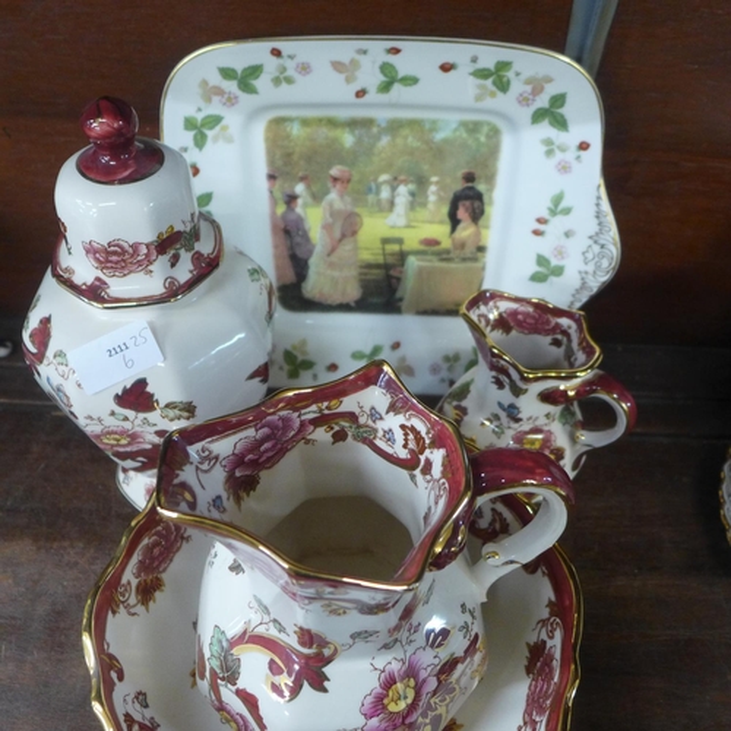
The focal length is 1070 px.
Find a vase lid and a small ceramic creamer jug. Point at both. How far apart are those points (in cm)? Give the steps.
Vase lid: at (129, 217), depth ≈ 48.6 cm
Small ceramic creamer jug: at (534, 380), depth ≈ 54.1 cm
Difference across the image ≈ 20.8 cm
Depth difference = 54.1 - 48.6 = 5.5 cm
Straight-line distance = sqrt(difference across the image^2 + depth difference^2) = sqrt(20.8^2 + 5.5^2) = 21.5 cm
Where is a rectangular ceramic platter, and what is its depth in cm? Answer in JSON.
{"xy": [455, 126], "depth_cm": 58.4}
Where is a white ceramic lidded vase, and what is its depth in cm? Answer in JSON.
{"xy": [144, 301], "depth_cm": 51.1}
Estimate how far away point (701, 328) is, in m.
0.708
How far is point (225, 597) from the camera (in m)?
0.467
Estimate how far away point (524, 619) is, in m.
0.513
